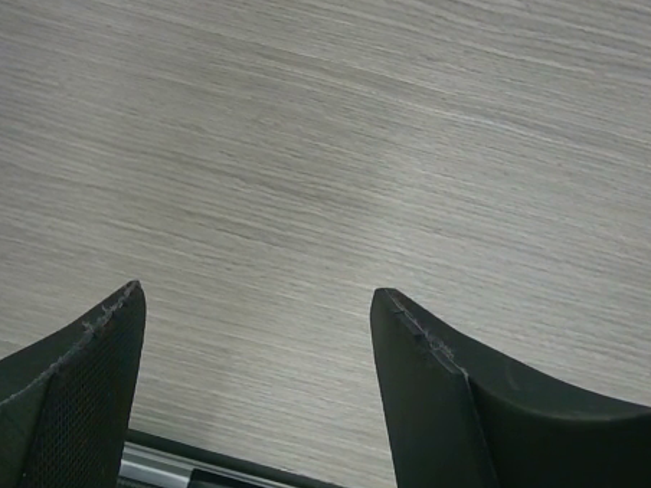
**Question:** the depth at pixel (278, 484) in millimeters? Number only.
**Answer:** 337

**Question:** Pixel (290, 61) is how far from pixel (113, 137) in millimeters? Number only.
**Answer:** 103

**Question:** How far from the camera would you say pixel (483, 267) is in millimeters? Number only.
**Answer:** 316

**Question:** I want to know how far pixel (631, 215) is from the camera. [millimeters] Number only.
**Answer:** 315

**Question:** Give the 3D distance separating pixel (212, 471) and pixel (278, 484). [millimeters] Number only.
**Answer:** 40

